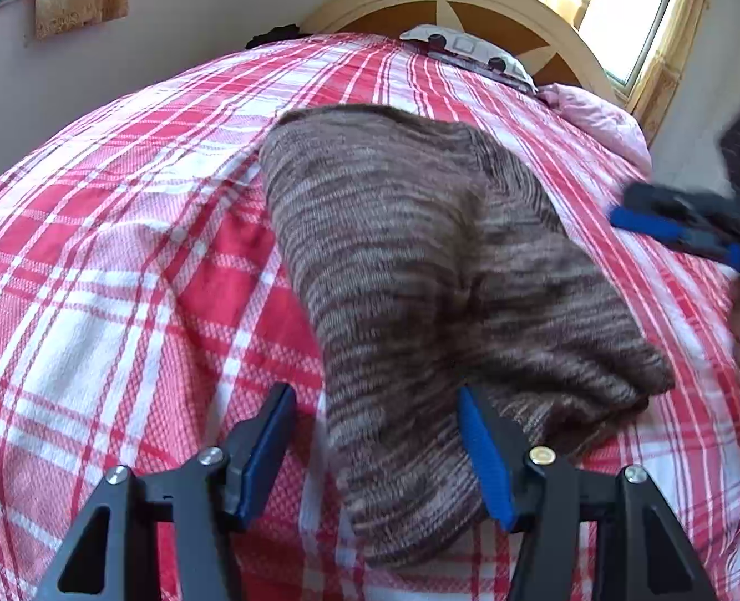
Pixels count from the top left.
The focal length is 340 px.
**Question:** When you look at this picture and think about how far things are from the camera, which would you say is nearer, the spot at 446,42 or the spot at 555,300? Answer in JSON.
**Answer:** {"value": "spot at 555,300"}

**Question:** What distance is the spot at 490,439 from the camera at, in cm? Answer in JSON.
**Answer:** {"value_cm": 8.0}

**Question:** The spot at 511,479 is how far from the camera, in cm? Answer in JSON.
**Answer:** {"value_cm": 6.5}

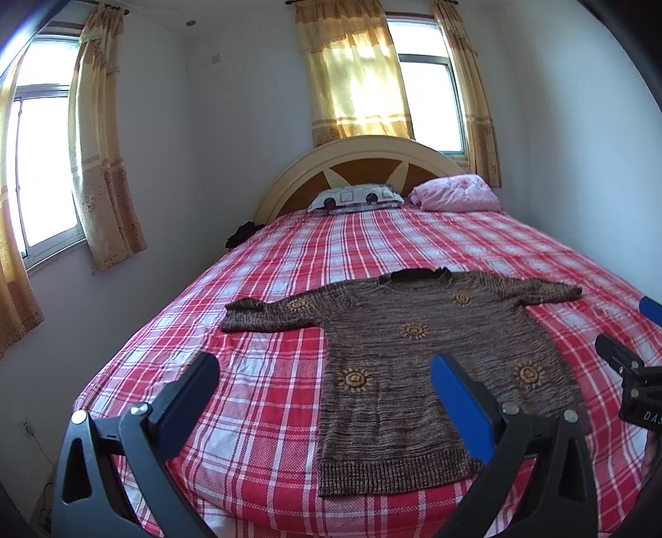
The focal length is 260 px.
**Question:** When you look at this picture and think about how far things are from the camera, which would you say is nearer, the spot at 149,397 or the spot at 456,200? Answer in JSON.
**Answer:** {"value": "spot at 149,397"}

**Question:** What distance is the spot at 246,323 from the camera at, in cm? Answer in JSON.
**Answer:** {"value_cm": 52.9}

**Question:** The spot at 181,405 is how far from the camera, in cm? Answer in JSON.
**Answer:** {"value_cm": 7.3}

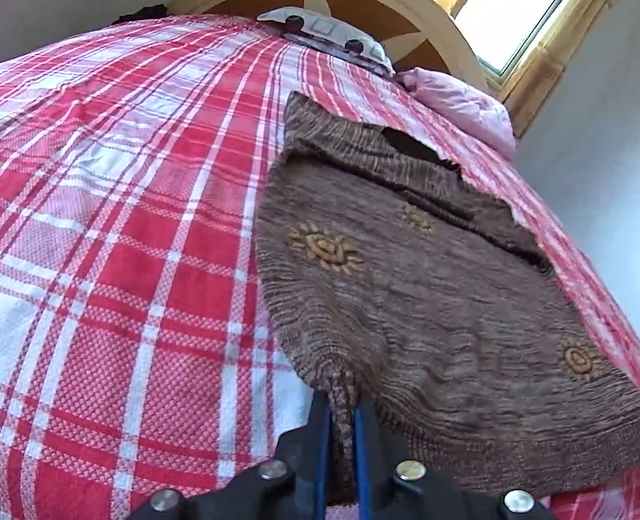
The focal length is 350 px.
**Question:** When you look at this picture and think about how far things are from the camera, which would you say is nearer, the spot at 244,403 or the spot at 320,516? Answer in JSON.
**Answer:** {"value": "spot at 320,516"}

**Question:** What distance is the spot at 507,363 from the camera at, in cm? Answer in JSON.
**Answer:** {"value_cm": 24.2}

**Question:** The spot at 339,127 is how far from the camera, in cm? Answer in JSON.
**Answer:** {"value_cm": 45.8}

